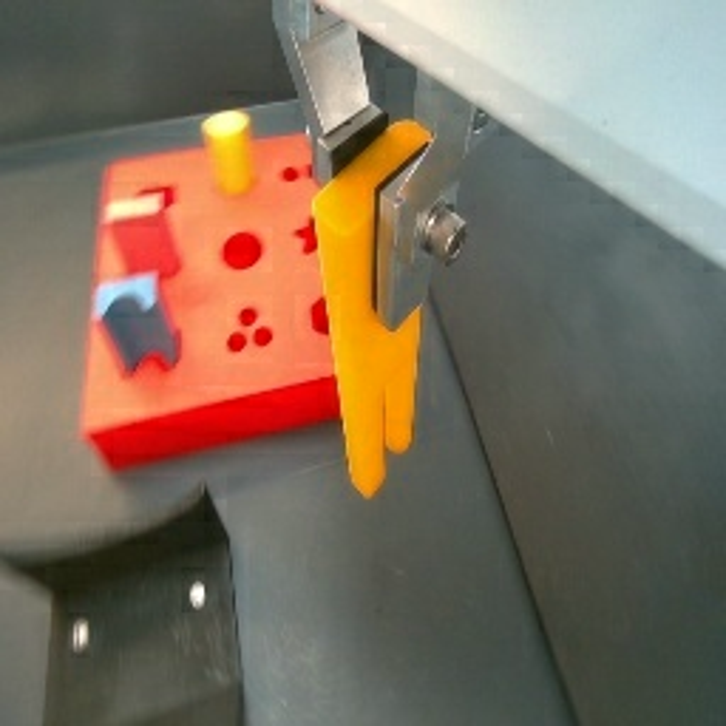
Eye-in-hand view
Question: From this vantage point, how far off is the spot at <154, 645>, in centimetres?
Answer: Approx. 28.9 centimetres.

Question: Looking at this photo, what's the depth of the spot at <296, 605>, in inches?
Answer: Approx. 12.2 inches.

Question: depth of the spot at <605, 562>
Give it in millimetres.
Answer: Approx. 283 millimetres.

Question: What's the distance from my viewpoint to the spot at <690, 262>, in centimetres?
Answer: Approx. 27.8 centimetres.

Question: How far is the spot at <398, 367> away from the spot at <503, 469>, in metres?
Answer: Approx. 0.199 metres.

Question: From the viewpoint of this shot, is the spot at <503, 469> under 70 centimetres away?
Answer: Yes.

